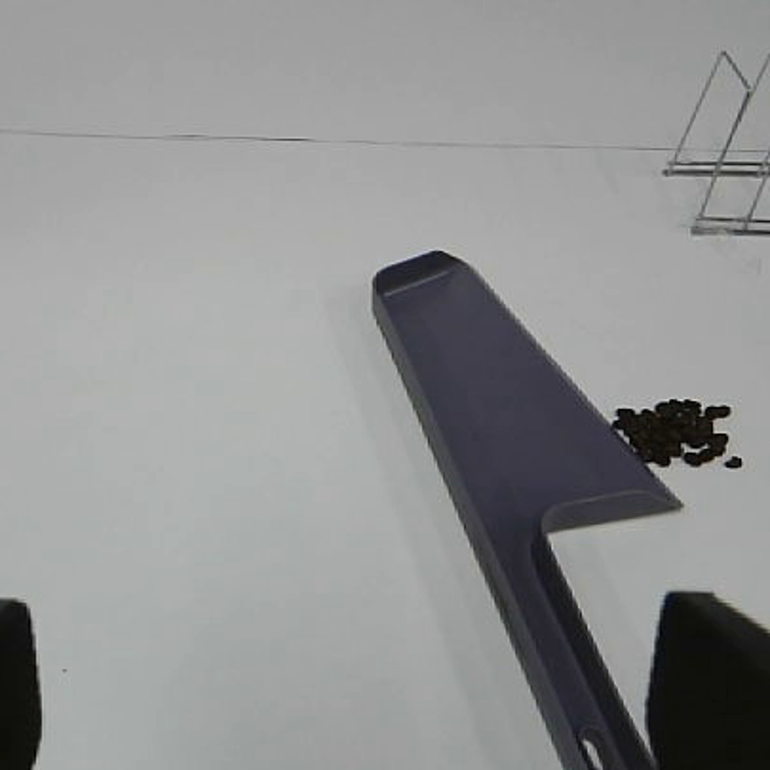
[request] Determine the left-right offset of the dustpan handle from the fingertips.
A: left: 0.100 m
B: right: 0.100 m
[reply] B
[request] How far forward must the end effector still travel before its fingertips draw level with the dustpan handle?
A: 0.425 m
B: 0.103 m
C: 0.209 m
[reply] C
[request] Determine the vertical component, in the gripper camera image, of the dustpan handle's offset from the gripper's pointing line.
A: down: 0.176 m
B: up: 0.176 m
[reply] A
